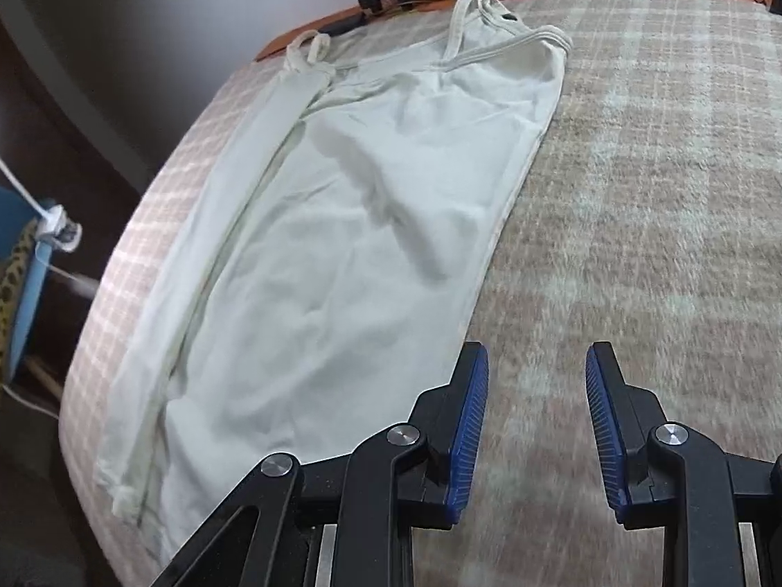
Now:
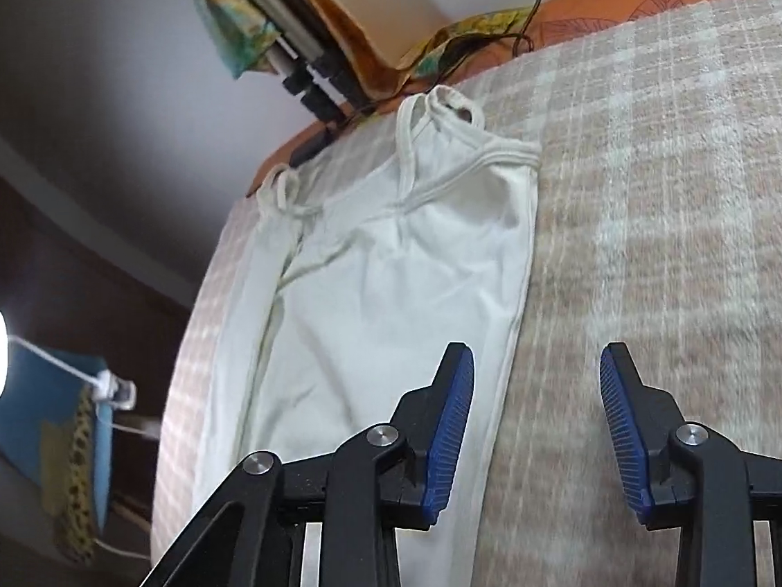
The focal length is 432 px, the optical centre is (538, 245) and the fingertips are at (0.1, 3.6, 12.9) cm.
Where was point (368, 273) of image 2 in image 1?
[408, 104]
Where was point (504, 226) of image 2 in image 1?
[541, 81]
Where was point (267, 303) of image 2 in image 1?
[287, 125]
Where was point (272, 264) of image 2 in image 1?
[299, 98]
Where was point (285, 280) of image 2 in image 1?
[312, 109]
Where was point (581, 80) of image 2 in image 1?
[604, 18]
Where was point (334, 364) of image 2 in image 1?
[360, 164]
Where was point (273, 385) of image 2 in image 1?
[281, 187]
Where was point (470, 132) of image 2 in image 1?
[517, 26]
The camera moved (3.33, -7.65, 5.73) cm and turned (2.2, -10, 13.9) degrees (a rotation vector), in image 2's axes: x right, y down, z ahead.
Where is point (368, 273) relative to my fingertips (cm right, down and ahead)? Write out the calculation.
Same point in image 1: (408, 104)
Lens distortion: too large to triangulate
Estimated depth ≈ 20.8 cm
Right of the camera ≈ -8.7 cm
Down from the camera ≈ 1.4 cm
Offset = (right, down, depth) - fingertips = (-8.7, 1.4, 20.8) - (0.1, 3.6, 12.9) = (-8.8, -2.2, 7.9) cm
Between the fingers? no
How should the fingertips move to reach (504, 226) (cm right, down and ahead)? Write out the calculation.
Same point in image 1: (541, 81)
Lens distortion: too large to triangulate
Estimated depth ≈ 17.5 cm
Right of the camera = (x - centre x) × depth / focal length = (504 - 538) × 17.5 / 432 = -1.4 cm
Down from the camera = (y - centre y) × depth / focal length = (226 - 245) × 17.5 / 432 = -0.8 cm
Offset = (right, down, depth) - fingertips = (-1.4, -0.8, 17.5) - (0.1, 3.6, 12.9) = (-1.5, -4.4, 4.6) cm
Between the fingers? no
